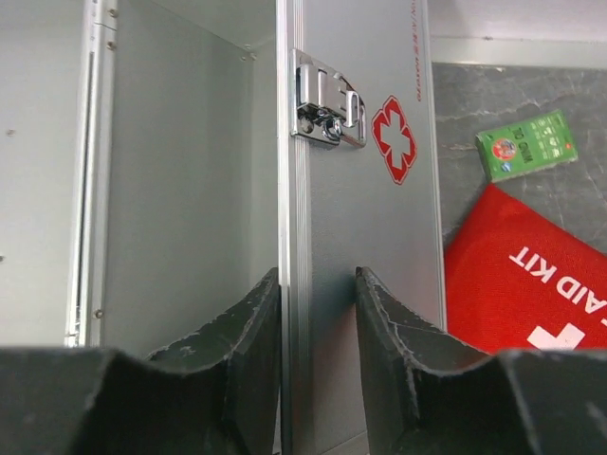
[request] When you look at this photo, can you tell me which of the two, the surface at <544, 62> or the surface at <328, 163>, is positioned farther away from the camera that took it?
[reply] Of the surface at <544, 62> and the surface at <328, 163>, the camera is farther from the surface at <544, 62>.
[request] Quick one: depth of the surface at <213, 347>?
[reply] The surface at <213, 347> sits 7.9cm from the camera.
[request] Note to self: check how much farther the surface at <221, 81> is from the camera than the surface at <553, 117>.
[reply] In this image, the surface at <221, 81> is behind the surface at <553, 117> by roughly 4.3cm.
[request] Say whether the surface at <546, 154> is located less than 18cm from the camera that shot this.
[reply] no
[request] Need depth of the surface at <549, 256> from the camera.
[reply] The distance between the lens and the surface at <549, 256> is 25.2cm.
